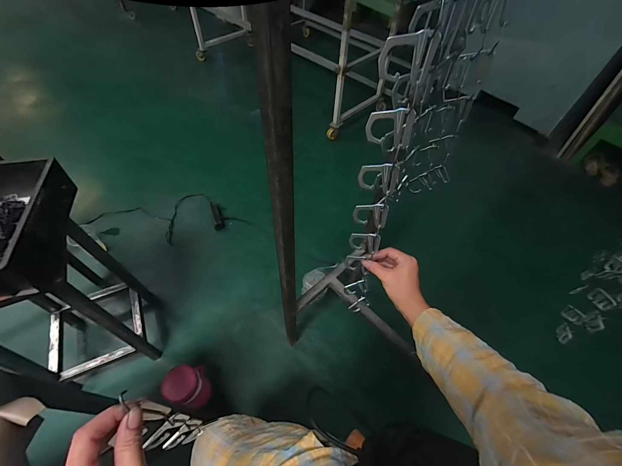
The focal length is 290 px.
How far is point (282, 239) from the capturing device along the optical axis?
57.7 centimetres

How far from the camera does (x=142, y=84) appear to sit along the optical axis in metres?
2.326

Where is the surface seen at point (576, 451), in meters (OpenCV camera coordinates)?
(0.147, 0.121, 0.162)

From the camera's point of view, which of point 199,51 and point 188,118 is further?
point 199,51

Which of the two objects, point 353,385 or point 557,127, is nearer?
point 353,385

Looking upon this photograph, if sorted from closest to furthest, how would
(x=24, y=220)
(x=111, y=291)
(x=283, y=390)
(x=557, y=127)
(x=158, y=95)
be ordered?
(x=24, y=220) < (x=283, y=390) < (x=111, y=291) < (x=557, y=127) < (x=158, y=95)

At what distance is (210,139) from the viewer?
2048mm

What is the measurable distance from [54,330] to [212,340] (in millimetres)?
557

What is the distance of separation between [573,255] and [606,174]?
0.941m

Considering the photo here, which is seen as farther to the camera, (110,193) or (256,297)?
(110,193)

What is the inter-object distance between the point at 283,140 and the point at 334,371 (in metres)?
1.045

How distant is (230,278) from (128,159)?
105.1cm

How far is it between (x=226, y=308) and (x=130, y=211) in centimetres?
78.9

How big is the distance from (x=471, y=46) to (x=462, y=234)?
153.9 centimetres

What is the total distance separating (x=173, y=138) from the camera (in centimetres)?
197.8

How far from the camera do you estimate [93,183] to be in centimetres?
159.4

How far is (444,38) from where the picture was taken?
0.310m

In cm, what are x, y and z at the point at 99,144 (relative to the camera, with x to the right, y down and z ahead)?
(-126.2, -53.2, 174.8)

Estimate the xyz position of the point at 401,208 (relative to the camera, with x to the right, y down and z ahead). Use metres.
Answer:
(0.481, -0.132, 1.551)

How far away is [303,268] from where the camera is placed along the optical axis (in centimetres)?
146.5

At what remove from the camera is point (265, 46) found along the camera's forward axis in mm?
293

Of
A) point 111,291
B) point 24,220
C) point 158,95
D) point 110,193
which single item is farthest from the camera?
point 158,95

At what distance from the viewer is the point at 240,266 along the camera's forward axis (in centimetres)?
137.3
